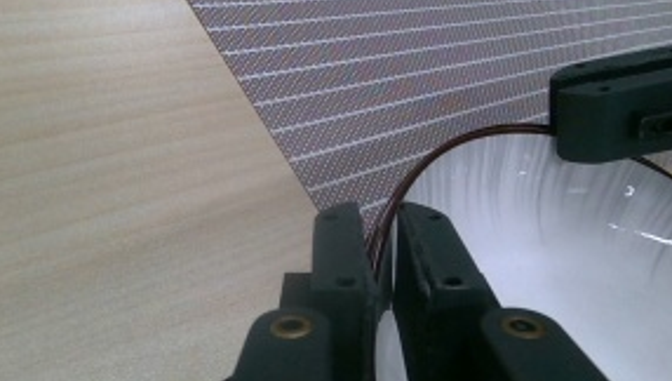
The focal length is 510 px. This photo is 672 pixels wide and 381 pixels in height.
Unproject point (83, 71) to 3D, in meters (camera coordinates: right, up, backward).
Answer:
(-0.082, 0.038, -0.165)

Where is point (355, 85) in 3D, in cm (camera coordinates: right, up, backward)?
(0.8, 4.3, -21.2)

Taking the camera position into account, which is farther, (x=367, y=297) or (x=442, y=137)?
(x=442, y=137)

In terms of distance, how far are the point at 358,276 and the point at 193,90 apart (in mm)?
120

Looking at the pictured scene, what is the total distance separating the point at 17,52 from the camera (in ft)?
0.522

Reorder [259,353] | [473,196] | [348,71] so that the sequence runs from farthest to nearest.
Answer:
[348,71] > [473,196] > [259,353]

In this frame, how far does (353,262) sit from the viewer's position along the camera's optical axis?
8.6 cm

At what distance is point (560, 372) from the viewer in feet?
0.197

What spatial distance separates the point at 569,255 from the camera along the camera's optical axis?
186 mm

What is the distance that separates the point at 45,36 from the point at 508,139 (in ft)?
0.509

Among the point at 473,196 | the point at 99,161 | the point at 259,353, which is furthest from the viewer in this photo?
the point at 473,196

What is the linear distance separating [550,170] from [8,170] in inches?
6.64

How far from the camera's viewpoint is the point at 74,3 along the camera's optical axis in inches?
7.04

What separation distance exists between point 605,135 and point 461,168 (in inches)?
1.65

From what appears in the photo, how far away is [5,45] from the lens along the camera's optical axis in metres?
0.159

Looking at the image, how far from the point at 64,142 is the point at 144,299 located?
2.14 inches

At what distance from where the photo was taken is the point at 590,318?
0.182 metres

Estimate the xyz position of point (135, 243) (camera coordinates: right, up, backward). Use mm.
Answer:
(-55, -15, -139)

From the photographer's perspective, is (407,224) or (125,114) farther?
(125,114)

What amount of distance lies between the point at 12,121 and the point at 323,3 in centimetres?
14.1

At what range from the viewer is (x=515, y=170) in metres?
0.174

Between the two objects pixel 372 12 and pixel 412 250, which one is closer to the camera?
pixel 412 250

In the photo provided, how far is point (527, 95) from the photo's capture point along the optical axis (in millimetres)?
259
